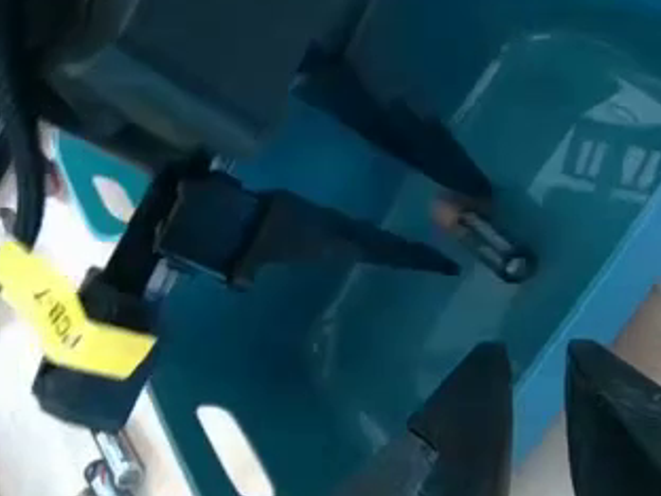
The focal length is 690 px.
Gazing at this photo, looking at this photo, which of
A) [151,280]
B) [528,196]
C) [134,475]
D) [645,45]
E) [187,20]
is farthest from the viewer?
[134,475]

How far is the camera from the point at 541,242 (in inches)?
9.54

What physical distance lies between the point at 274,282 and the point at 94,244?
27.5 centimetres

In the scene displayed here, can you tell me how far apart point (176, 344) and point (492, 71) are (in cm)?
16.5

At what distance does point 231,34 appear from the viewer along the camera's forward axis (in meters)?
0.138

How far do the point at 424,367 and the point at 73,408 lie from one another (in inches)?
5.27

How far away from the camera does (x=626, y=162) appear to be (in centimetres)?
22.5

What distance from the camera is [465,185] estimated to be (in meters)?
0.227

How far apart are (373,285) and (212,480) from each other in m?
0.107

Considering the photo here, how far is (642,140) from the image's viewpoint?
22.2cm

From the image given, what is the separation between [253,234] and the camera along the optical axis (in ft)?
0.620

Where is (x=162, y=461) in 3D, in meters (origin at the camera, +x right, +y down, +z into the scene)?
(-0.087, 0.113, 0.386)

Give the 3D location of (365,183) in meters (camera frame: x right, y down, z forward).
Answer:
(0.016, -0.027, 0.289)

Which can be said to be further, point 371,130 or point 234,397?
point 234,397

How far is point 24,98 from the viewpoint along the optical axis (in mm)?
171

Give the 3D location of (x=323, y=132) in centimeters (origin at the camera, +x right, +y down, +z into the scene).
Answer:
(-0.2, -4.5, 27.2)

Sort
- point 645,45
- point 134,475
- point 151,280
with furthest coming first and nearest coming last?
1. point 134,475
2. point 645,45
3. point 151,280

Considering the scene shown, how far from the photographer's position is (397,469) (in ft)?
0.215

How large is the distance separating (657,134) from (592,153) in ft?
0.082

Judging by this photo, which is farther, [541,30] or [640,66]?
[541,30]

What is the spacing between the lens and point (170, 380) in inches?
10.29

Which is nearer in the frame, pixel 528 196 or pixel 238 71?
pixel 238 71

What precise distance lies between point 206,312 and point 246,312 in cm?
1.8
